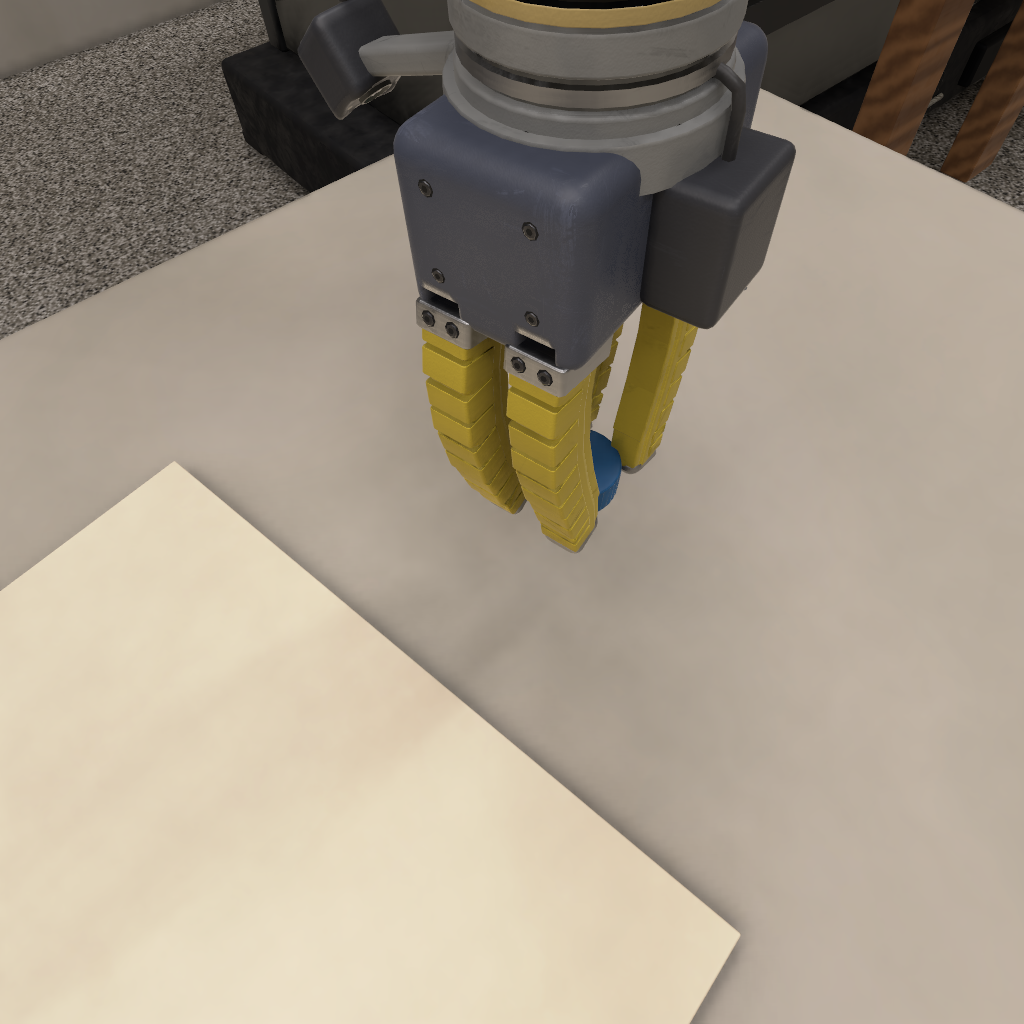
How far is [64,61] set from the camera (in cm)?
232.8

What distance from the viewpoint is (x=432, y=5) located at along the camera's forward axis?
131.9 cm

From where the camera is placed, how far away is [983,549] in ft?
1.24

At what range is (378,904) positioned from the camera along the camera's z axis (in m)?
0.28

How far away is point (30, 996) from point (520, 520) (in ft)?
0.93

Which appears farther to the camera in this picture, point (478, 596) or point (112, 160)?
point (112, 160)

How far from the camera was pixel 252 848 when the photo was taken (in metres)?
0.30

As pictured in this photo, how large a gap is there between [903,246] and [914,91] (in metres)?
0.76

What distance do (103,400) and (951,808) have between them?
50.1 cm

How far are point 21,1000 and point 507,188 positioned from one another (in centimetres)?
32.9

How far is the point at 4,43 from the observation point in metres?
2.23

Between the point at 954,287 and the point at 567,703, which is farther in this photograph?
the point at 954,287

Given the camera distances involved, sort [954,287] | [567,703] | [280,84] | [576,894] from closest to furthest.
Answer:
[576,894], [567,703], [954,287], [280,84]

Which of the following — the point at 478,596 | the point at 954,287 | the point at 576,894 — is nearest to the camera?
the point at 576,894

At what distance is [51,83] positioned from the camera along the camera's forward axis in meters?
2.25

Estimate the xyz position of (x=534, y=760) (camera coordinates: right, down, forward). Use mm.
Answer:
(10, 111, 325)

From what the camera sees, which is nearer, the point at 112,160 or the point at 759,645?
the point at 759,645

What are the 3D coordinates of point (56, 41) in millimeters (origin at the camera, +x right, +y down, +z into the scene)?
(-1437, -1485, 2307)

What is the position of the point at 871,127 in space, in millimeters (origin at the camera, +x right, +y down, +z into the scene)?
(545, -583, 1108)

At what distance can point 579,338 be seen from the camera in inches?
6.83

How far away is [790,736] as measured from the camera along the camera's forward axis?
1.075 ft

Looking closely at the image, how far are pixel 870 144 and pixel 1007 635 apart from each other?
42.4cm

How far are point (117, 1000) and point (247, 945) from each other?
4.8cm
